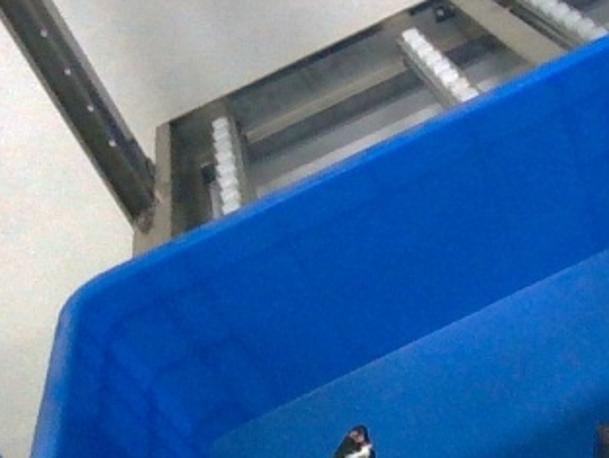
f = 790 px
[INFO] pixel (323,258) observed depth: 522 mm
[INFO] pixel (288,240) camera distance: 511 mm
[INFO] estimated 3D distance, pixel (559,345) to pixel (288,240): 195 mm
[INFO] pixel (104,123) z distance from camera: 953 mm
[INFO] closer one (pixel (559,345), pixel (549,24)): pixel (559,345)
